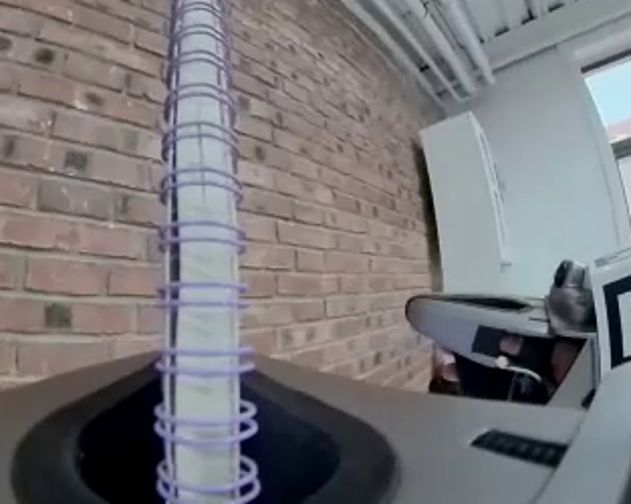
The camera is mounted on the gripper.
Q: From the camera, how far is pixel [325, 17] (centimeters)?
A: 110.8 cm
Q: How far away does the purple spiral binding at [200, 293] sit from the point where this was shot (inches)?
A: 3.4 in
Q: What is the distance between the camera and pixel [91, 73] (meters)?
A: 0.352 m
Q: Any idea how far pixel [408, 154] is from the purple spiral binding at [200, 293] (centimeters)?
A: 156.5 cm
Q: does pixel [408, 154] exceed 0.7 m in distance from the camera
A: yes
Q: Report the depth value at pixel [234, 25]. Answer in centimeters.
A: 65.3 cm
